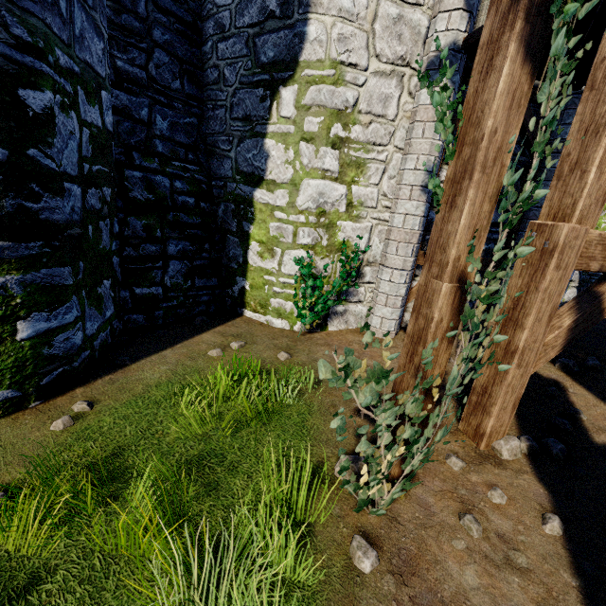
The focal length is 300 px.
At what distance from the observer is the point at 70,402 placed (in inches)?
136

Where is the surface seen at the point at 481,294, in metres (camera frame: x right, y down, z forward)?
(1.33, -0.06, 2.25)

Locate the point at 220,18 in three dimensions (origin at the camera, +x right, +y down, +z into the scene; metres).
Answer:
(-1.54, -5.27, 5.62)

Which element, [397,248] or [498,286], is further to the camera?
[397,248]

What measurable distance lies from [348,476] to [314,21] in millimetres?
6369

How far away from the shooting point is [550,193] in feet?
9.94

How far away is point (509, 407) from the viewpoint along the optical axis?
335 cm

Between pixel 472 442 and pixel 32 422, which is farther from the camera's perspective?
pixel 472 442

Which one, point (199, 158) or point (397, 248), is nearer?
point (397, 248)

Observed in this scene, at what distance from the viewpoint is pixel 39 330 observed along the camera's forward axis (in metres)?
3.23

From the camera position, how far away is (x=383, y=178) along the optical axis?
5.62 meters

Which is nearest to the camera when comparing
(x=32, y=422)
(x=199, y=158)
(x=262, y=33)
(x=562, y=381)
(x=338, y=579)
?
(x=338, y=579)

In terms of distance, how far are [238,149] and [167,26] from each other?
8.05 feet

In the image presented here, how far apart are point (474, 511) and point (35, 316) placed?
473 centimetres

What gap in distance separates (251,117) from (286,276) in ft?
9.89

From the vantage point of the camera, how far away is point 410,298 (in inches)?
251

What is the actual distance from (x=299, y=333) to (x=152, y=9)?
6.45m

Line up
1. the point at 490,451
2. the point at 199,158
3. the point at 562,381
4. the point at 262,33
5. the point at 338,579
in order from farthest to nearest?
1. the point at 199,158
2. the point at 262,33
3. the point at 562,381
4. the point at 490,451
5. the point at 338,579

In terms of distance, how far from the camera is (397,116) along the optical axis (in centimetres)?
532

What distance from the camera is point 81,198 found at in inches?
145

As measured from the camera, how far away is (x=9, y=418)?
3.12 meters

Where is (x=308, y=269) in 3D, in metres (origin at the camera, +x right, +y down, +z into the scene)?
(0.09, -0.61, 5.52)

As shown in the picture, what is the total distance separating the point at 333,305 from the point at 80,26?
200 inches
